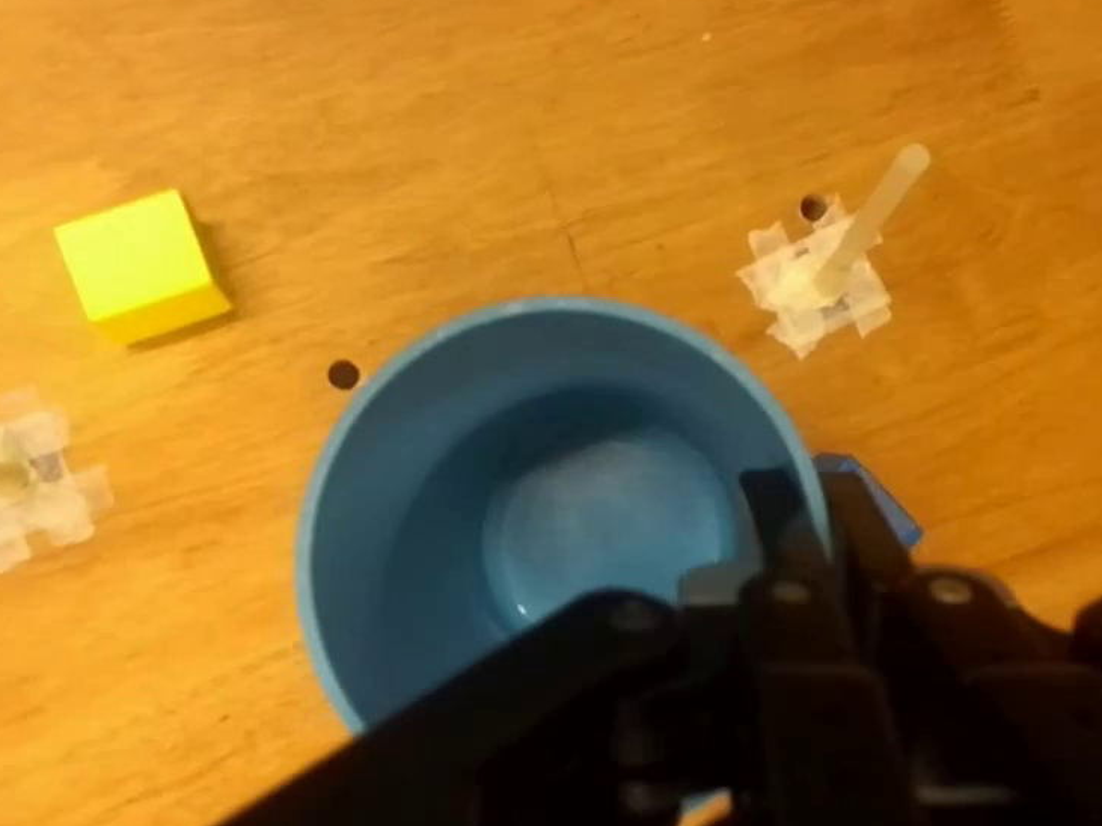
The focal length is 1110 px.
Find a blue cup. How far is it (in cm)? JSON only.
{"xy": [551, 436], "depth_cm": 21.6}
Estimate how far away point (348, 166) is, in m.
0.336
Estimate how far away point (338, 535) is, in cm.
16.8
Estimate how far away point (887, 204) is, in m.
0.289
